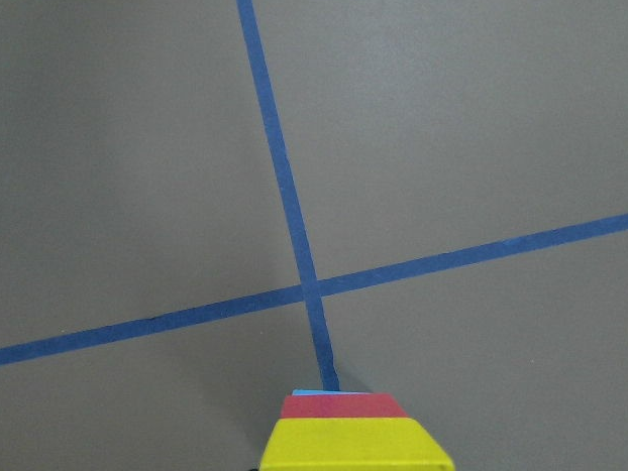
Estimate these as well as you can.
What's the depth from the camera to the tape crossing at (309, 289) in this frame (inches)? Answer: 11.1 inches.
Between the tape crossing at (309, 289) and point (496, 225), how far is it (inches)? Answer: 4.8 inches.
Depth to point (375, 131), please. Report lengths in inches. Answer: 11.7 inches.
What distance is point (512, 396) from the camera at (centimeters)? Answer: 27.5 centimeters.
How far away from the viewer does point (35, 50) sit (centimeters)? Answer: 30.1 centimeters.
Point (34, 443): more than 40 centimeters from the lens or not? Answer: Nope.
